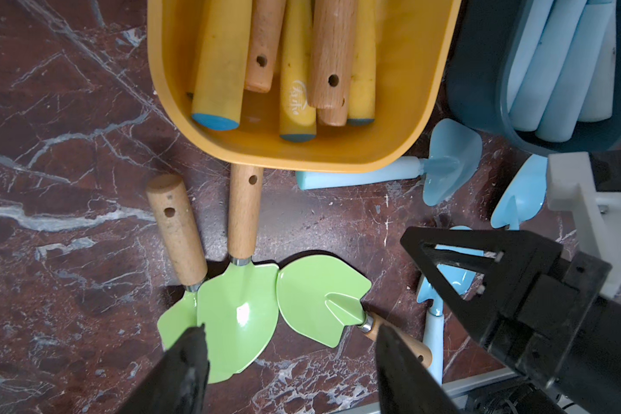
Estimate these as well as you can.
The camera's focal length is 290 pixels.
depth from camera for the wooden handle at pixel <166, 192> About 17.7 centimeters
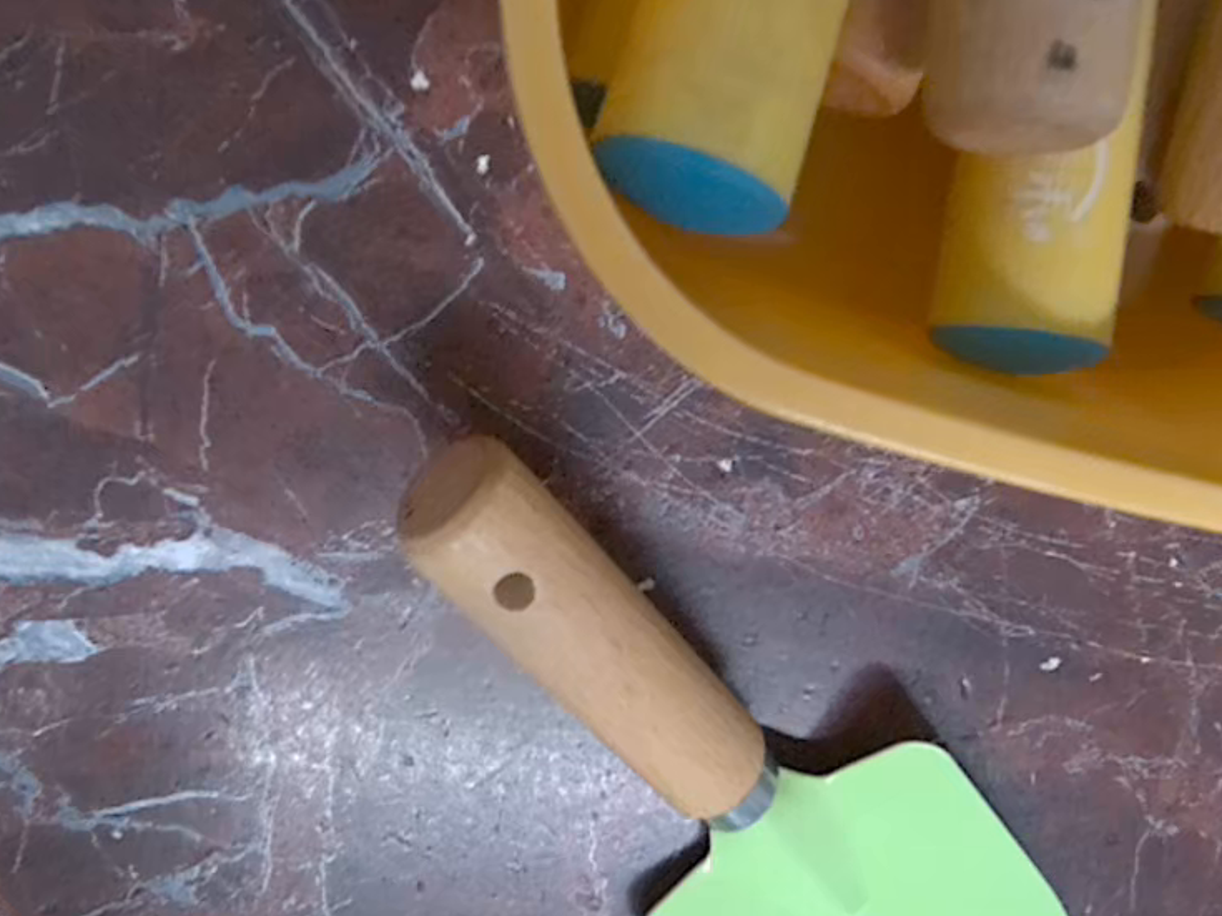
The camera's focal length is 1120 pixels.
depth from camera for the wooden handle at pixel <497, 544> About 16.5 centimeters
